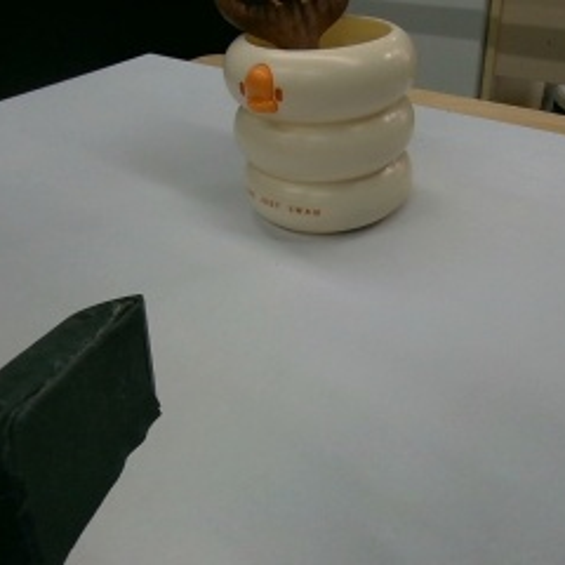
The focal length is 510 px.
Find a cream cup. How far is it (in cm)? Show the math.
Position in the image: (323, 123)
Edges: (314, 36), (349, 230)
Size in the image = sqrt((349 - 314)**2 + (230 - 36)**2) = 197 px
Real size ~ 10.7 cm
Distance from the camera = focal length * real size / size in the image = 510 * 10.7 / 197 = 27.7 cm
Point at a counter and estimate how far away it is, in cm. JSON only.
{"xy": [502, 389], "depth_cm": 20.4}
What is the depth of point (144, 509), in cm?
17.1
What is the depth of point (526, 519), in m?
0.163
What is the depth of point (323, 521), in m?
0.166
